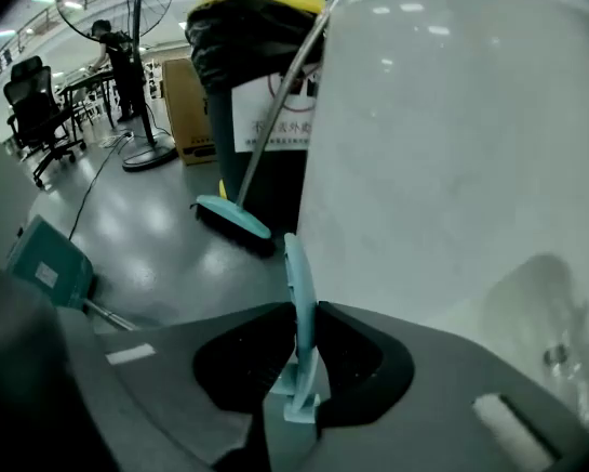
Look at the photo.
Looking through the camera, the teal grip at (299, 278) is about 101 millimeters away.
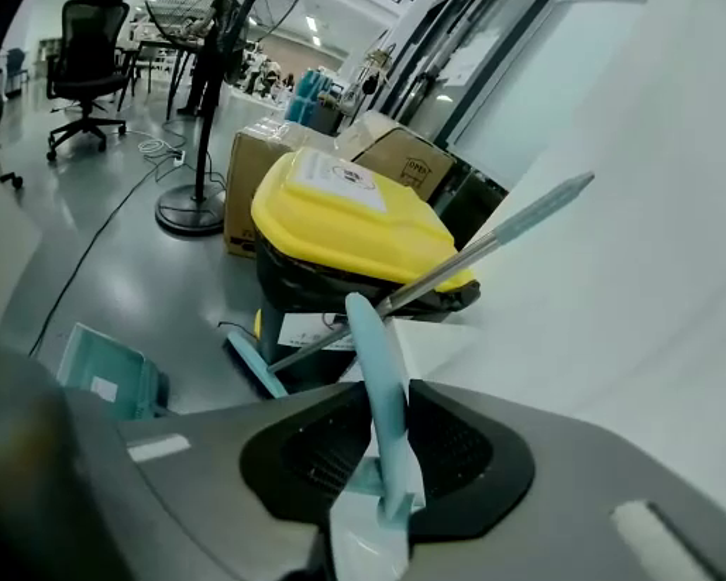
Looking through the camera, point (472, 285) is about 327 millimeters away.
